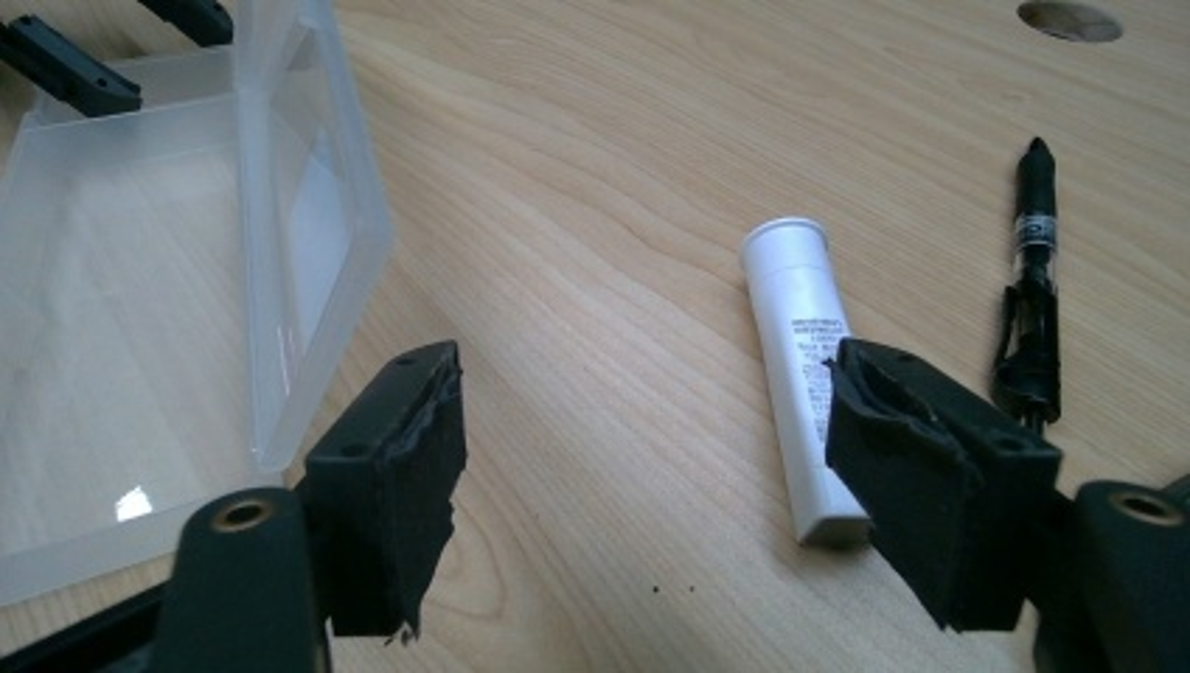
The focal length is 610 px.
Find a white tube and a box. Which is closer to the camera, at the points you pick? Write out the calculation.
White tube: pixel (804, 365), depth ~ 15.0 cm
Box: pixel (138, 281), depth ~ 19.4 cm
Comparison: 15.0 < 19.4
Closer to the camera: white tube
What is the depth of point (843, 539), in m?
0.140
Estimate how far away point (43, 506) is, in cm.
14.8
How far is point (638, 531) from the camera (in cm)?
14.6
